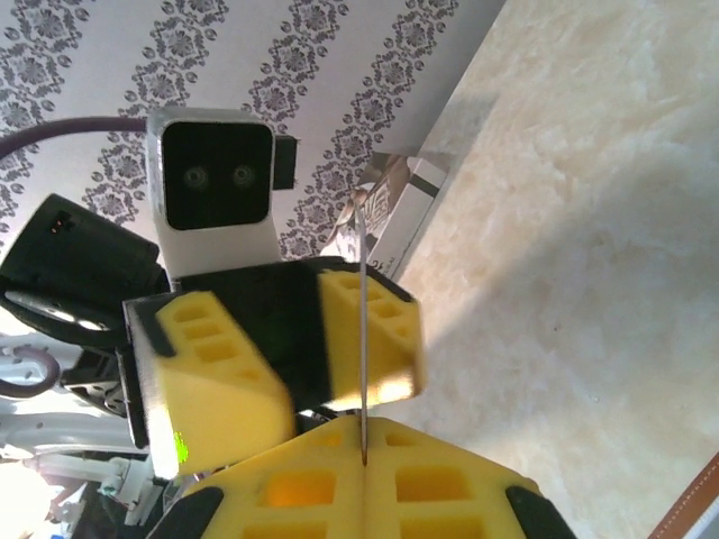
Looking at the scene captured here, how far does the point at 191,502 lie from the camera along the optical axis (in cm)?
6.0

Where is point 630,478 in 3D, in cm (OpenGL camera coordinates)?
(14.2, -10.7, -22.9)

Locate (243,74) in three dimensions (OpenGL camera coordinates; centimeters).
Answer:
(-15.8, 27.0, -59.4)

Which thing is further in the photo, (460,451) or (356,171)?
(356,171)

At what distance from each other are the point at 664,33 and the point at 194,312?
38.8 centimetres

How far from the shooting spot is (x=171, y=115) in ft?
0.52

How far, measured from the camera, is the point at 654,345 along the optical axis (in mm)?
246

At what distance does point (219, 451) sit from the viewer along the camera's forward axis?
0.12 m

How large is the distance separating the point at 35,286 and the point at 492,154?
1.351 ft

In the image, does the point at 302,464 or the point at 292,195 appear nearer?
the point at 302,464

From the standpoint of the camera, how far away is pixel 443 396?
379 mm

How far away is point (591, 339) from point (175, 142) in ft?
0.86

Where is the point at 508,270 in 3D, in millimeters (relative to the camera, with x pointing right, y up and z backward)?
(126, 4, -374)

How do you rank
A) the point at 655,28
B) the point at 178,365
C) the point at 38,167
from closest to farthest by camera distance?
the point at 178,365
the point at 655,28
the point at 38,167

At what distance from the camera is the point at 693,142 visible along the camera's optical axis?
27.4 cm

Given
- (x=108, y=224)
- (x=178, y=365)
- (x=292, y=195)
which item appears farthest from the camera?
(x=292, y=195)

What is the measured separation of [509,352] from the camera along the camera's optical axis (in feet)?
1.10

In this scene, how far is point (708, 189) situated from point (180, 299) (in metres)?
0.29

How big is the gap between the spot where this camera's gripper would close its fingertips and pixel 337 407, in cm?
8.9

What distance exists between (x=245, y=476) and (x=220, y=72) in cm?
62.3

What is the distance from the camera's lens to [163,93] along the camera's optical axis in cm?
57.5

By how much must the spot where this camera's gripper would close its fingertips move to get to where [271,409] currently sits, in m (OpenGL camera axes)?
(-0.023, 0.001, -0.018)

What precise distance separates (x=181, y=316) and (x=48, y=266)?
108mm

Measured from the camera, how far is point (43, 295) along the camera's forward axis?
20.5 cm

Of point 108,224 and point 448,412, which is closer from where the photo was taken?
point 108,224

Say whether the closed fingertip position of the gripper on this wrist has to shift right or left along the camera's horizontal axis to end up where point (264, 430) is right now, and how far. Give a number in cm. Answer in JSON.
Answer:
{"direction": "left", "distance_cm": 2.5}

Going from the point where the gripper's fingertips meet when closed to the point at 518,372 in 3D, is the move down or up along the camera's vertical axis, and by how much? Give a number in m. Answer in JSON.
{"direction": "down", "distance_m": 0.036}
